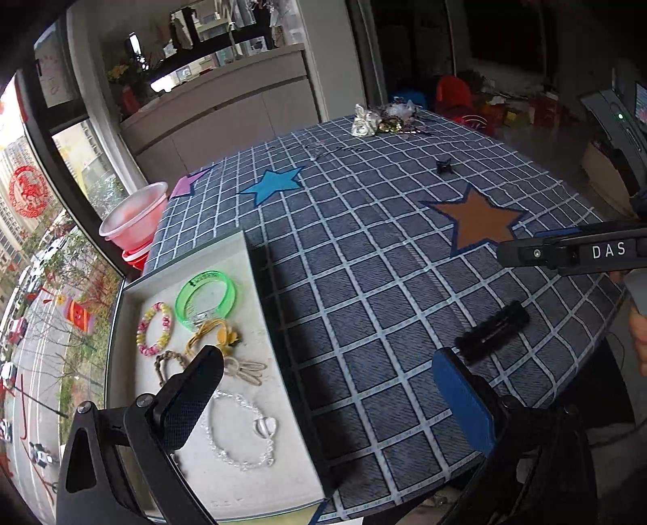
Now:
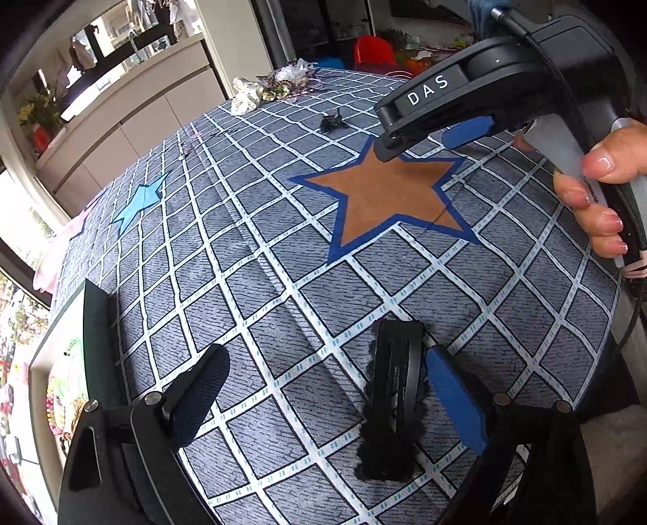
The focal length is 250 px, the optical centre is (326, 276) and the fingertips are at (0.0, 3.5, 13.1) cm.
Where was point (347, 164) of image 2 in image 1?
[456, 201]
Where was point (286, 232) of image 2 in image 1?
[423, 234]
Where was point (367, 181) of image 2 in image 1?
[469, 214]
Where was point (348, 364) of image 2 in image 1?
[463, 307]
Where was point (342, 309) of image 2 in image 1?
[459, 281]
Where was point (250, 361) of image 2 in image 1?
[404, 300]
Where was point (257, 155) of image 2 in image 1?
[389, 177]
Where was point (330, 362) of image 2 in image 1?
[454, 306]
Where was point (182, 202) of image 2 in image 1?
[328, 195]
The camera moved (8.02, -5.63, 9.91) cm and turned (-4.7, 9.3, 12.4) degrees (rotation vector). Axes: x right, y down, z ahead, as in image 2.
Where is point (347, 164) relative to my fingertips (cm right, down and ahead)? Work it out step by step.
Match in image 1: (456, 201)
Lens distortion: too large to triangulate
Estimated depth: about 20.9 cm
Right of the camera: about 1.9 cm
Down from the camera: about -10.1 cm
Offset = (right, down, depth) - fingertips = (1.9, -10.1, 20.9) - (0.0, 3.5, 13.1) = (1.9, -13.6, 7.8) cm
Would the fingertips close on that exact spot? no
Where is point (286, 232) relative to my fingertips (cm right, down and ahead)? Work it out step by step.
Match in image 1: (423, 234)
Lens distortion: too large to triangulate
Estimated depth: about 17.6 cm
Right of the camera = (x - centre x) * depth / focal length = (286 - 326) * 17.6 / 250 = -2.8 cm
Down from the camera = (y - centre y) * depth / focal length = (232 - 276) * 17.6 / 250 = -3.1 cm
Offset = (right, down, depth) - fingertips = (-2.8, -3.1, 17.6) - (0.0, 3.5, 13.1) = (-2.8, -6.6, 4.5) cm
Would the fingertips close on that exact spot? no
